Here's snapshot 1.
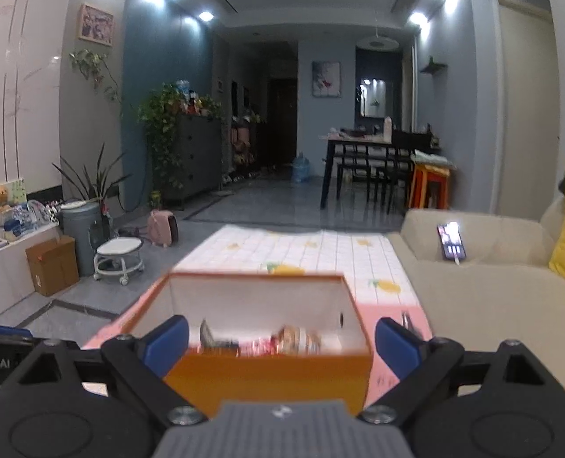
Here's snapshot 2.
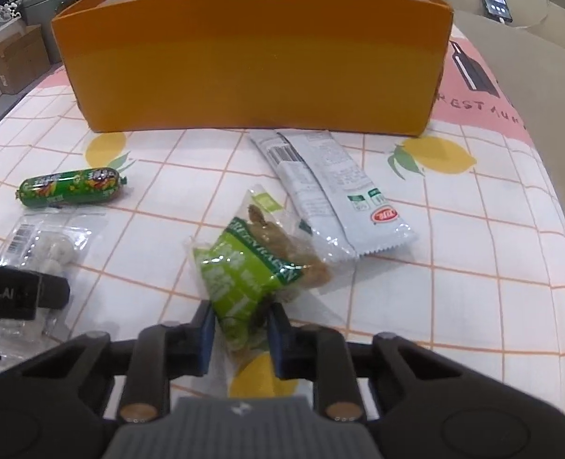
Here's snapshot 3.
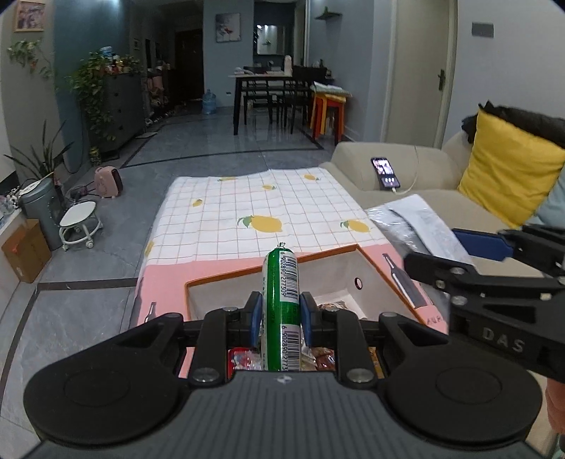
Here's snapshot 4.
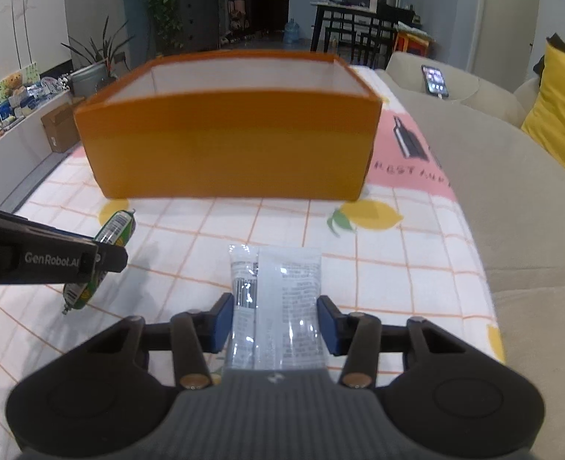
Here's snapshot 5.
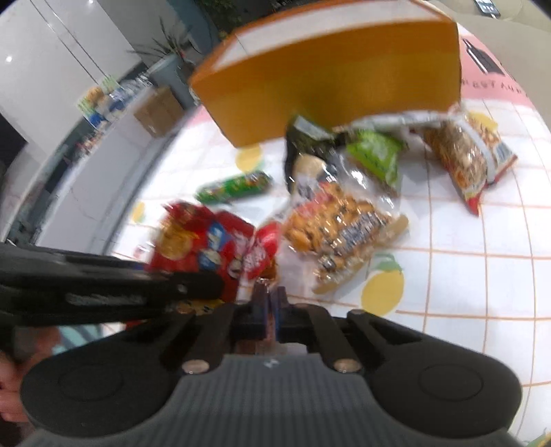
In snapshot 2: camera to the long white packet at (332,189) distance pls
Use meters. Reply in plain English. Relative to the camera, the long white packet at (332,189) sits at a depth of 0.21 m.
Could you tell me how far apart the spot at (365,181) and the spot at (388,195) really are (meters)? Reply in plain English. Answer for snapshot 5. The segment joining the spot at (365,181) and the spot at (388,195) has a length of 0.02 m.
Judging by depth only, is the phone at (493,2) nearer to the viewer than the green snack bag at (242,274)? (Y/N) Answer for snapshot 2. N.
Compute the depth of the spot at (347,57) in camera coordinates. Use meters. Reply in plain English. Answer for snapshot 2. Relative to the camera, the spot at (347,57) sits at a depth of 0.22 m.
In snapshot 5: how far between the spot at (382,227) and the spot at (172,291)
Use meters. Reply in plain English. The estimated distance from the spot at (172,291) to the spot at (382,227) is 0.15 m.
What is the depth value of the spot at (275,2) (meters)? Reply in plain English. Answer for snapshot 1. The depth of the spot at (275,2) is 3.66 m.
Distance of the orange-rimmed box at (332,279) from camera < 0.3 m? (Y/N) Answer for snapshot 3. N.
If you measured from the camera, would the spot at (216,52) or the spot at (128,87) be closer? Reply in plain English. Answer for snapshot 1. In the depth comparison of the spot at (216,52) and the spot at (128,87), the closer one is the spot at (128,87).
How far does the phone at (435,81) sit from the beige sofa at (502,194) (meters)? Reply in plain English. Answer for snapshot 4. Going straight from the beige sofa at (502,194) to the phone at (435,81) covers 0.59 m.
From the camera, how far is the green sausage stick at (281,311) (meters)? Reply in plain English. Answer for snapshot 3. The estimated depth of the green sausage stick at (281,311) from the camera is 0.13 m.
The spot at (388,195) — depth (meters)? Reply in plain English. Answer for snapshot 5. The depth at the spot at (388,195) is 0.19 m.
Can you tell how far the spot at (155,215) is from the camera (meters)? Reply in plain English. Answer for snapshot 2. The distance from the camera to the spot at (155,215) comes out to 0.22 m.
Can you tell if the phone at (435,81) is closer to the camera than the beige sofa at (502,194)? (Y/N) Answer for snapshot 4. N.
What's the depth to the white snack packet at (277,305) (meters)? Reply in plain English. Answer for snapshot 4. The z-distance from the camera to the white snack packet at (277,305) is 0.14 m.
